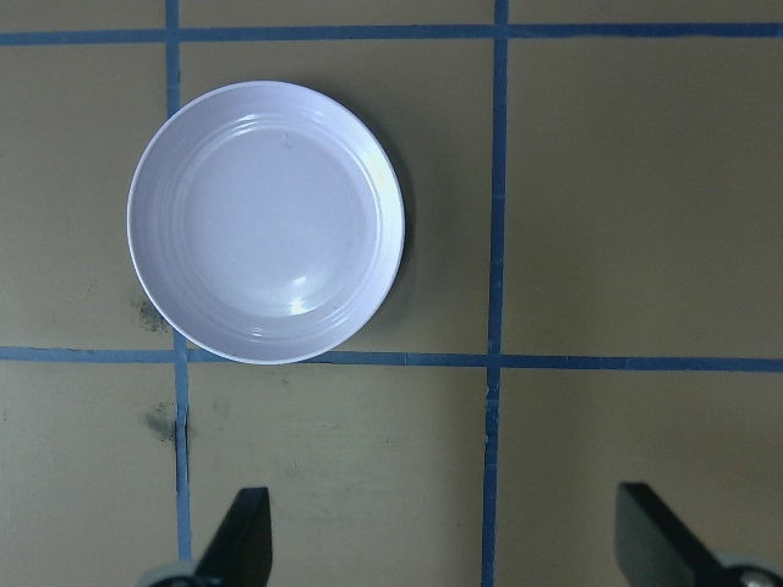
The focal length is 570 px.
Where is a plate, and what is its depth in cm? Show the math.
Position in the image: (266, 220)
Edges: (266, 81), (266, 363)
Apparent span = 363 − 81 = 282 px
Real span ≈ 19.9 cm
Distance from the camera = focal length × real span / apparent span = 570 × 19.9 / 282 = 40.2 cm
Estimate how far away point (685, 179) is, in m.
0.408
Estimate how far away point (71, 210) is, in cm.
43.3
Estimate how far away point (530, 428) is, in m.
0.429
